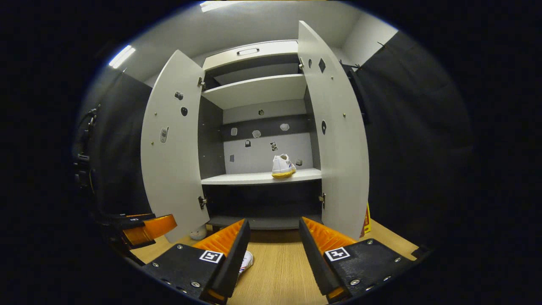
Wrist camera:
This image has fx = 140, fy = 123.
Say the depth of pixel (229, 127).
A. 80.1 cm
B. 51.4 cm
A
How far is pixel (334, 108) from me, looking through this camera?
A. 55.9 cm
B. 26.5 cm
B
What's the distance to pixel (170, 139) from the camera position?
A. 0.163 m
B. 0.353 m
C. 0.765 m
B
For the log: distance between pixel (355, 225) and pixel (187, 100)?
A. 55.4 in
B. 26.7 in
B
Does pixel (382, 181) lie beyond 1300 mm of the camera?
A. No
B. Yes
A
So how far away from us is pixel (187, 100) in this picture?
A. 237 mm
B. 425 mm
B
